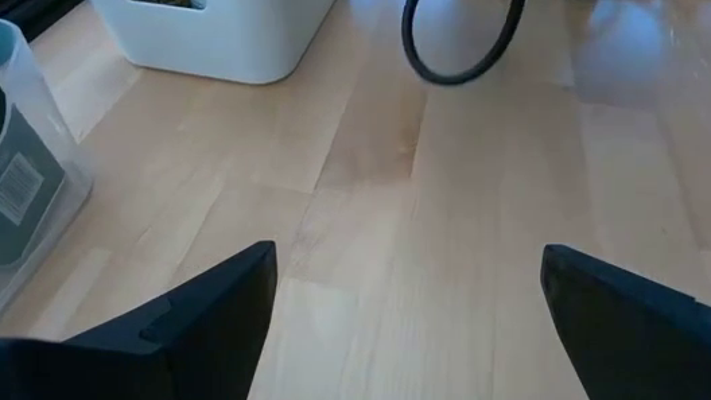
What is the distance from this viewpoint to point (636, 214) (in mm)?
216

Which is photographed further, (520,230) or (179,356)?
(520,230)

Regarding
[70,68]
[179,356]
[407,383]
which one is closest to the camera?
[179,356]

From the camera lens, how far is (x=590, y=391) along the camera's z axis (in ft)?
0.285

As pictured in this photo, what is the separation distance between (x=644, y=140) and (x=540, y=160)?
0.067 m

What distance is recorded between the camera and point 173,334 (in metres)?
0.063

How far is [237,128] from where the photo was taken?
0.843ft

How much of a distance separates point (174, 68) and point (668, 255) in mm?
298

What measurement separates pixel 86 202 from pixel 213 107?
0.089m

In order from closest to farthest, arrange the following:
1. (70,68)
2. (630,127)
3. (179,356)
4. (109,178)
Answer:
(179,356) < (109,178) < (630,127) < (70,68)

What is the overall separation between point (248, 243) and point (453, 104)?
0.150 meters

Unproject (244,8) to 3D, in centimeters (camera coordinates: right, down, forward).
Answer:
(-6.0, -10.4, 23.4)

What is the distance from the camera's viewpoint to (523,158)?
0.790 ft

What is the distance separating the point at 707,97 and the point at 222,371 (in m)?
0.330

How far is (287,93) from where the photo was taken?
0.276 metres

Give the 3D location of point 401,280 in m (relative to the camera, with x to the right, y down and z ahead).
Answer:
(0.021, 0.036, 0.195)

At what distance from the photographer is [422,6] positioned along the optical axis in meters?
0.341

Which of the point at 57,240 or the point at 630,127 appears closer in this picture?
the point at 57,240

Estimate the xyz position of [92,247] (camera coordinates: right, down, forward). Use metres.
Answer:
(-0.125, 0.022, 0.208)

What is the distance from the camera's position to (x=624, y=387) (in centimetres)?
7.7

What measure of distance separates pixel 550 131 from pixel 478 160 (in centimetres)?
5.2

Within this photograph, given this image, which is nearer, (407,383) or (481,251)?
(407,383)

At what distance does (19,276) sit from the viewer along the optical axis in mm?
196
